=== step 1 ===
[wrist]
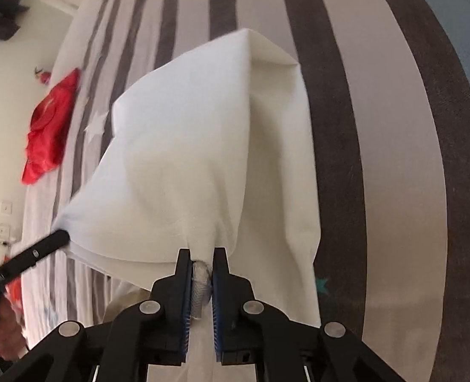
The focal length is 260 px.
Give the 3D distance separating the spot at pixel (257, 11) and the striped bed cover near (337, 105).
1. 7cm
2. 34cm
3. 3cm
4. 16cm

4

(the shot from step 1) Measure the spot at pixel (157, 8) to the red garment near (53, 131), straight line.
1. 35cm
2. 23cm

1

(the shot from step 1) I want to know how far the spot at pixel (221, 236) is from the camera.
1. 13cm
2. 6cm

1

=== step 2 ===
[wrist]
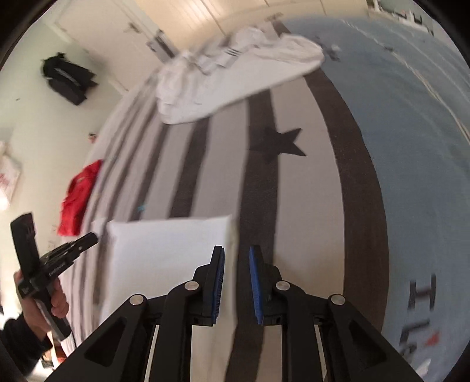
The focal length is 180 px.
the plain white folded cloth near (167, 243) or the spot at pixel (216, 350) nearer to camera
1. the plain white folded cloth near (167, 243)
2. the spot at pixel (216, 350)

2

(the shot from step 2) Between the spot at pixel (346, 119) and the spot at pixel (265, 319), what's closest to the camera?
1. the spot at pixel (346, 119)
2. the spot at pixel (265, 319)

2

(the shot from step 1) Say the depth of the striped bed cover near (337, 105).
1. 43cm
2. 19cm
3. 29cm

2

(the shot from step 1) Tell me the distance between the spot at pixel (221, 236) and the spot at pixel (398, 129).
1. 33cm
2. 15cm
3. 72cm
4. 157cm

2

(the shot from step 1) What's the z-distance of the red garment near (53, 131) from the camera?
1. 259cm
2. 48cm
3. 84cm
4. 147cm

2

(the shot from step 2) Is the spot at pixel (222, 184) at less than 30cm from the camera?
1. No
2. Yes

2

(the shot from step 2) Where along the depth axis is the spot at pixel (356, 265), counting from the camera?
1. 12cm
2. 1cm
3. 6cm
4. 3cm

1

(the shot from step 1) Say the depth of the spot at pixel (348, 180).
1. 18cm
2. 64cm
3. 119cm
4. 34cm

1

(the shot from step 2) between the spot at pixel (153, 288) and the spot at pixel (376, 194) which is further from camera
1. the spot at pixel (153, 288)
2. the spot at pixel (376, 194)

1

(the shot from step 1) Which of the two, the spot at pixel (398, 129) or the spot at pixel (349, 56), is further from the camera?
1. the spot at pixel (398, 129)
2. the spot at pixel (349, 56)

2

